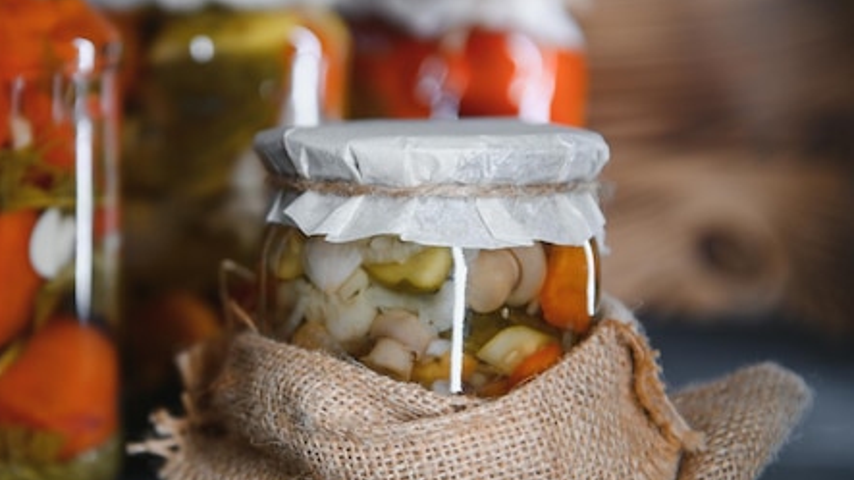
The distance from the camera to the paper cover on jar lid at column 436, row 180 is 617 mm.
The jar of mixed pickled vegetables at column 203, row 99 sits 796 mm from the camera.
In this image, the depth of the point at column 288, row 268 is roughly 655 mm.
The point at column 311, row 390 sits 633 mm from the camera.
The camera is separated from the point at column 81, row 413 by 716 mm.
